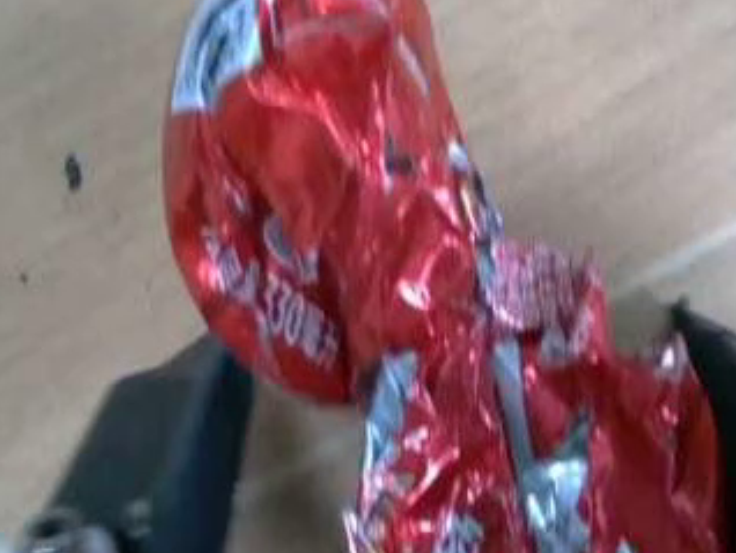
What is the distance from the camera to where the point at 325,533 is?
5.00 inches

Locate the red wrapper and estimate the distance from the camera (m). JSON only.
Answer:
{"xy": [325, 183], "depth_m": 0.104}

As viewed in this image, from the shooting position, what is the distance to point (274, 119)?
0.340 ft

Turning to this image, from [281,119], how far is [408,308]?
2.6 centimetres

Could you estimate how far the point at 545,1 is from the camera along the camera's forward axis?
151 millimetres

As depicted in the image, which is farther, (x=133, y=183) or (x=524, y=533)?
(x=133, y=183)

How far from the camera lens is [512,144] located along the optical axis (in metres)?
0.14

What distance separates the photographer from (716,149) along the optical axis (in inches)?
5.37

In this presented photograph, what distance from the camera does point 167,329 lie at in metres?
0.14

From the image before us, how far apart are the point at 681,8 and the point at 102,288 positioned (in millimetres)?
119

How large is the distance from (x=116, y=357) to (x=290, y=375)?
4.4 cm

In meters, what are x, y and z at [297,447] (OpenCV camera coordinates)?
(-0.012, 0.023, 0.131)

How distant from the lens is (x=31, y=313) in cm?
14.2

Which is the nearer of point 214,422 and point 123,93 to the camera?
point 214,422

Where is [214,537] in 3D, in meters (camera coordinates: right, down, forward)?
(-0.023, 0.029, 0.109)

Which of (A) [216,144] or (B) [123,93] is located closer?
(A) [216,144]

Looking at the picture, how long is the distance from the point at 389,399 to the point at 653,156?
0.219 feet

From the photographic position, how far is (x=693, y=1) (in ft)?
0.48
